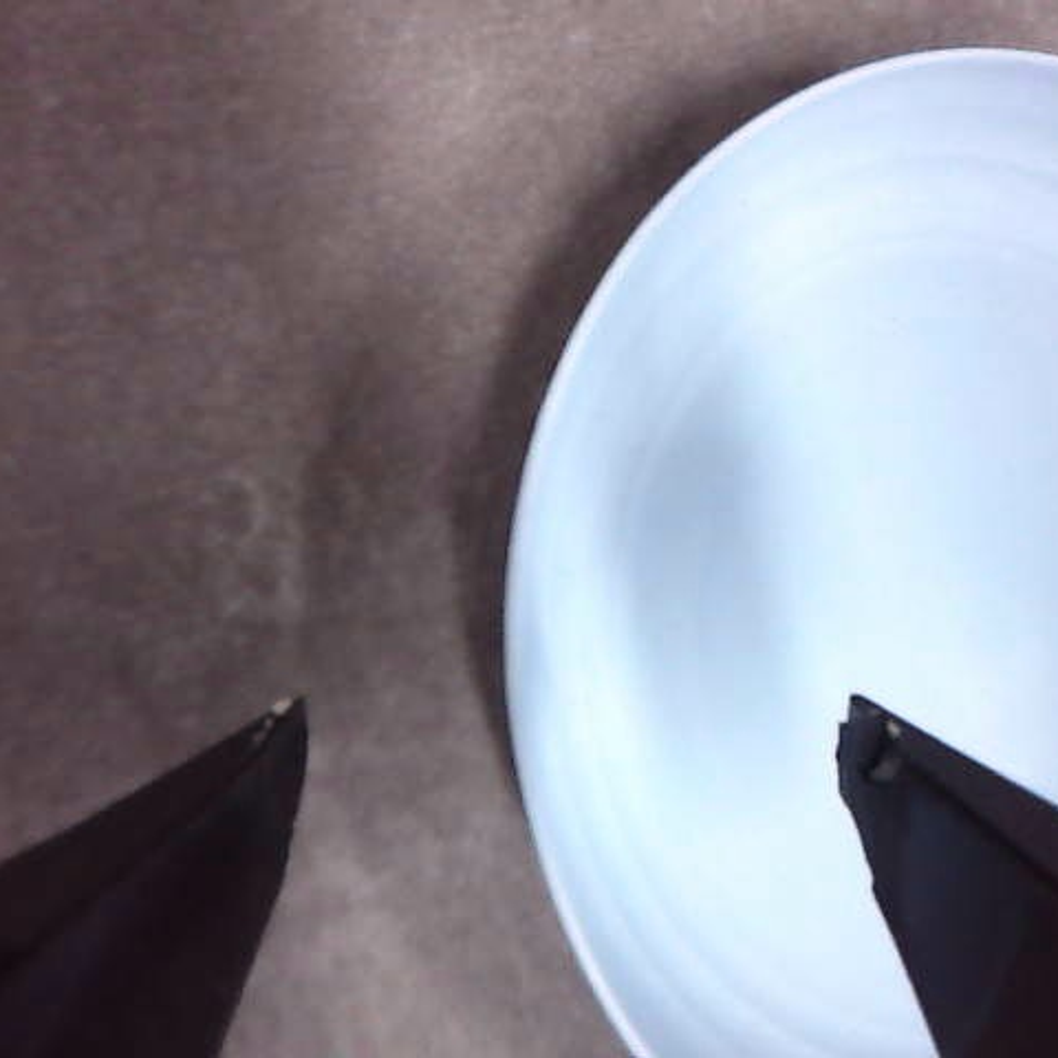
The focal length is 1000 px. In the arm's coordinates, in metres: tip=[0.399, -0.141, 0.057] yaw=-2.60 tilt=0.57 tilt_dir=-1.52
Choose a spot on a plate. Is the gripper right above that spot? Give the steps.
Plate: pixel (902, 417)
Where the gripper would land: (526, 753)
Gap right in the picture ≈ 0.075 m
Gap up in the picture ≈ 0.059 m
Picture right, in the arm's axes = (cos(yaw), sin(yaw)) = (cos(-2.60), sin(-2.60)) = (-0.857, -0.516)
Picture up, in the arm's axes = (-sin(yaw), cos(yaw)) = (0.516, -0.857)
Move = gap right · picture right + gap up · picture up = 0.075 · (-0.857, -0.516) + 0.059 · (0.516, -0.857) = (-0.034, -0.089) m
Target = tip + move = (0.399, -0.141) + (-0.034, -0.089) = (0.365, -0.230) m
Length of the move = √((-0.034)² + (-0.089)²) = 0.095 m
Lined up (within 0.02 m)? 0.095 ≥ 0.02, so no
